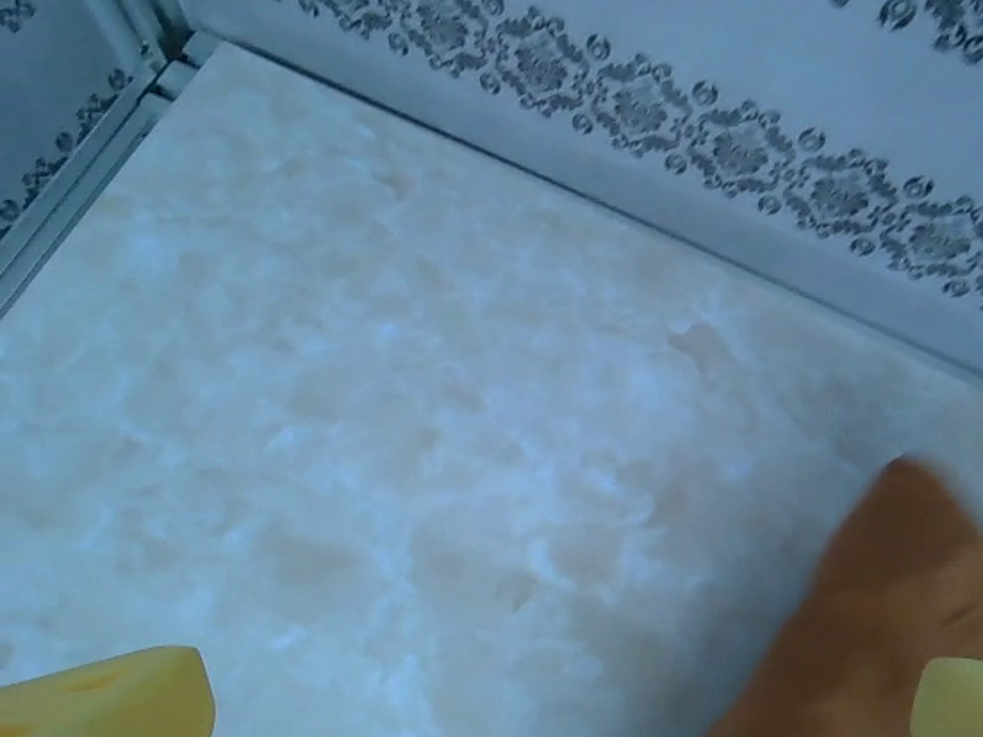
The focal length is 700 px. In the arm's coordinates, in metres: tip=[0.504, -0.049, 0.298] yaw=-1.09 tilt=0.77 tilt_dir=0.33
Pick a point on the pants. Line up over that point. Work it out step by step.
Pants: pixel (875, 677)
Spot straight below the gripper: (487, 660)
Offset right in the image ≈ 0.145 m
Offset up in the image ≈ -0.005 m
Image right, in the arm's axes = (cos(yaw), sin(yaw)) = (cos(-1.09), sin(-1.09)) = (0.462, -0.887)
Image up, in the arm's axes = (-sin(yaw), cos(yaw)) = (0.887, 0.462)
Move = offset right × image right + offset up × image up = 0.145 × (0.462, -0.887) + (-0.005) × (0.887, 0.462) = (0.063, -0.131) m
Target = tip + move = (0.504, -0.049) + (0.063, -0.131) = (0.567, -0.180) m
Length of the move = √(0.063² + (-0.131)²) = 0.145 m
Lined up before moving (within 0.02 m)? 0.145 ≥ 0.02, so no
